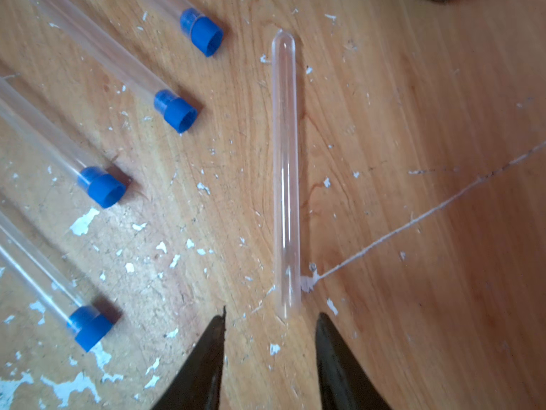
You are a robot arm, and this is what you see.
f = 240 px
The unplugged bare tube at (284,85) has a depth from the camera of 14.5 centimetres.
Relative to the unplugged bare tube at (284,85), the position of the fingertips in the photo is lower.
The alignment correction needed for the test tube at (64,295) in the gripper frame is 12.9 centimetres to the left and 3.2 centimetres down.
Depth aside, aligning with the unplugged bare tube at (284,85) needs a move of 0.7 centimetres to the right and 7.7 centimetres up.
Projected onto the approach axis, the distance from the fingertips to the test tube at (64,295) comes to 4.1 centimetres.
